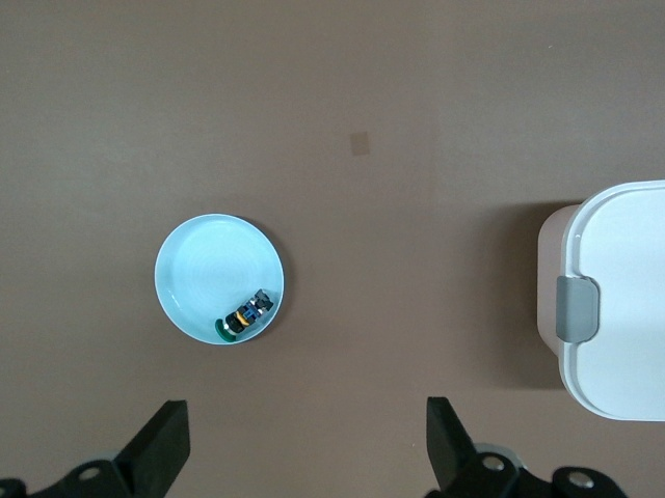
Q1. Depth estimate for pixel (194, 215), please. Report lengths in cm. A rough figure will do. Reply in plain English.
A1. The distance between the camera and pixel (194, 215) comes out to 57 cm.

Q2. I'd like the distance from the camera to the switch at pixel (242, 315). Report lengths in cm. A rough figure will do. Reply in plain English.
A2. As far as I can tell, the switch at pixel (242, 315) is 54 cm from the camera.

Q3. What is the depth value of the plate at pixel (208, 275)? Report lengths in cm. A rough figure will do. Reply in plain English.
A3. Relative to the camera, the plate at pixel (208, 275) sits at a depth of 58 cm.

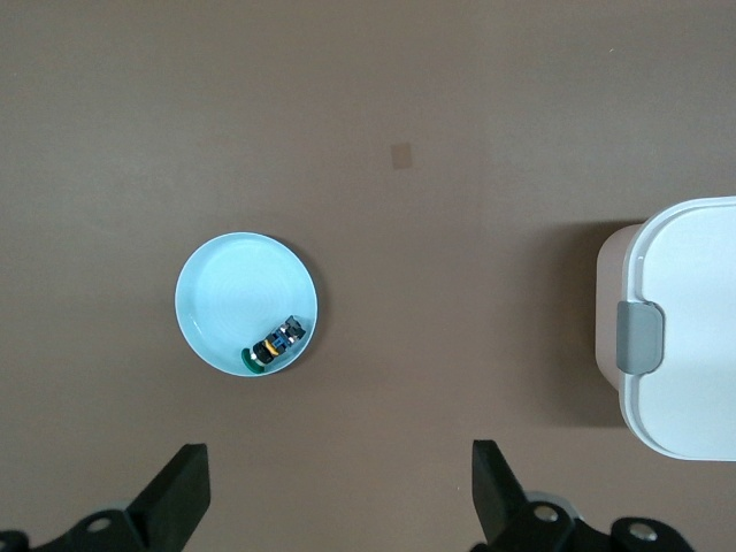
Q4. Depth estimate for pixel (694, 154), please. Report lengths in cm. A rough figure will do. Reply in plain English.
A4. The distance between the camera and pixel (694, 154) comes out to 50 cm.

Q5. I'd like the distance from the camera to the green-blue cap at pixel (273, 343). Report lengths in cm. A rough figure will do. Reply in plain English.
A5. As far as I can tell, the green-blue cap at pixel (273, 343) is 54 cm from the camera.

Q6. What is the depth value of the blue plate at pixel (224, 282)? Report lengths in cm. A rough figure will do. Reply in plain English.
A6. Relative to the camera, the blue plate at pixel (224, 282) sits at a depth of 58 cm.

